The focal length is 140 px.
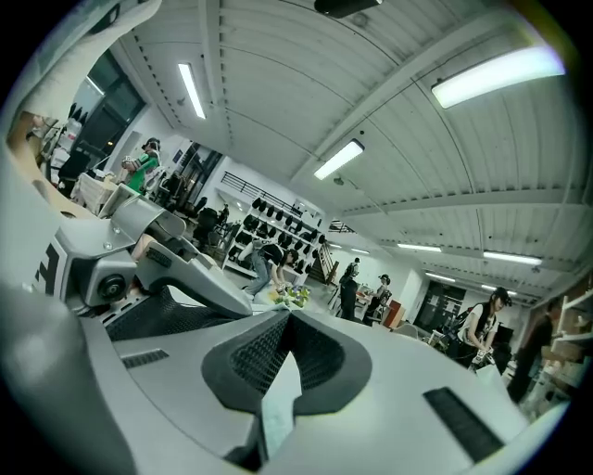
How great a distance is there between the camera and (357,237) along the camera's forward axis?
15.440 feet

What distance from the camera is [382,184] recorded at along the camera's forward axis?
2288 mm

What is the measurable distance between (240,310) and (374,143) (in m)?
2.40

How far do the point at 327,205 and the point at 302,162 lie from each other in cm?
168.2

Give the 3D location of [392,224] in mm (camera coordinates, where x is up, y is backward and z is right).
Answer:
(470, -3316, 2704)

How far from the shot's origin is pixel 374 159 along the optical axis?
1855 mm

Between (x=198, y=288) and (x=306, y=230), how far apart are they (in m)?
3.58

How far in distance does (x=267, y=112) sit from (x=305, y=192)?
2.41 meters

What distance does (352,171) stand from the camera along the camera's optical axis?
2.40 meters

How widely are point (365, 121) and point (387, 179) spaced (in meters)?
1.17

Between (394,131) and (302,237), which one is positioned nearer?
(394,131)

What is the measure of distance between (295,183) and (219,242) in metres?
2.62

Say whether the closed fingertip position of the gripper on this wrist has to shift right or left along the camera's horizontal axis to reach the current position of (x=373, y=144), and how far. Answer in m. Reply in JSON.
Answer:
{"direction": "right", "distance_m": 1.171}

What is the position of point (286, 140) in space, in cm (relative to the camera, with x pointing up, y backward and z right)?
(194.6, -236.0, -11.4)

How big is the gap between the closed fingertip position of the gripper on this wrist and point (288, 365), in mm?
360

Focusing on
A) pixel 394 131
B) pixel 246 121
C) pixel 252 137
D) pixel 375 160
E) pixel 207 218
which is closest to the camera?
pixel 394 131

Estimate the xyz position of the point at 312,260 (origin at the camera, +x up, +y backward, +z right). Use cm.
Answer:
(-49.4, -361.2, 52.3)

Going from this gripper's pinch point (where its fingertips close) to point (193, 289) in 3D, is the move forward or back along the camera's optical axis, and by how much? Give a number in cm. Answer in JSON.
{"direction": "back", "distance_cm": 2.0}

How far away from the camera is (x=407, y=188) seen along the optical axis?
2000 millimetres

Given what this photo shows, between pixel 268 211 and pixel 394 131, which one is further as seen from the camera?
pixel 268 211

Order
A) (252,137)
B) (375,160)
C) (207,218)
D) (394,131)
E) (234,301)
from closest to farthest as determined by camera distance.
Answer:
(234,301) → (394,131) → (375,160) → (252,137) → (207,218)

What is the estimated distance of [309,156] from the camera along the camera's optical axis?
2.55 meters

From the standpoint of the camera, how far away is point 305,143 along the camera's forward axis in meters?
2.24

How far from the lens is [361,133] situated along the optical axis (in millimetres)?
1523

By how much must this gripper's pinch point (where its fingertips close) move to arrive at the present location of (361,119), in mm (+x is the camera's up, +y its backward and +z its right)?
(1555, -1187, 857)

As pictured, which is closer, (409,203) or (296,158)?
(409,203)

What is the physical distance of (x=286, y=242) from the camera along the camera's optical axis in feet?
11.04
